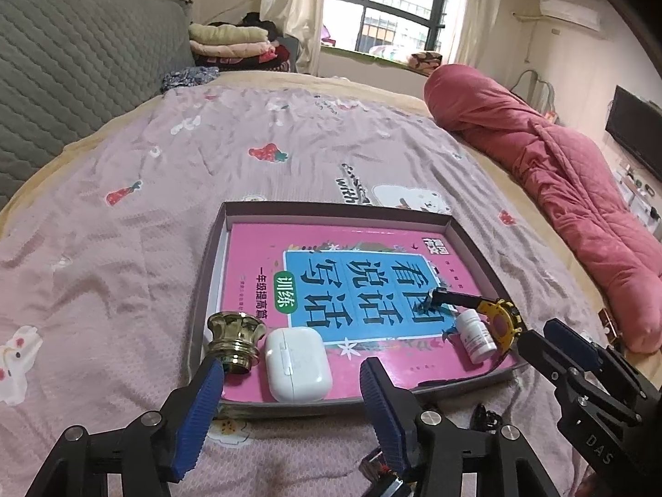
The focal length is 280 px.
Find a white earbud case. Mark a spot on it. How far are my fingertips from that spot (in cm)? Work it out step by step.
Where the fingertips would meet: pixel (293, 362), depth ≈ 13.1 cm
White earbud case: pixel (296, 364), depth ≈ 18.7 cm
Forward = object depth - fingertip depth = 18.7 - 13.1 = 5.6 cm
Right of the fingertips ≈ 0.2 cm
Down from the fingertips ≈ 1.7 cm
Distance = √(forward² + right² + down²) = √(5.6² + 0.2² + 1.7²) = 5.9 cm
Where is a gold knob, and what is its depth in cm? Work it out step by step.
Location: (235, 341)
Opposite edges: (210, 341), (257, 345)
Size in the image = √((257 - 210)² + (345 - 341)²) = 47 px
True size ≈ 3.2 cm
Distance = focal length × true size / size in the image = 280 × 3.2 / 47 = 19.1 cm
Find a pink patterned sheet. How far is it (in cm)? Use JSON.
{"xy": [114, 259], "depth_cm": 25.0}
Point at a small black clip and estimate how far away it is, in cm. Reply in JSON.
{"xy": [485, 417], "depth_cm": 17.7}
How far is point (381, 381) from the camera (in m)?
0.094
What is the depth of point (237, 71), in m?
1.245
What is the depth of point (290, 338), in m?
0.201
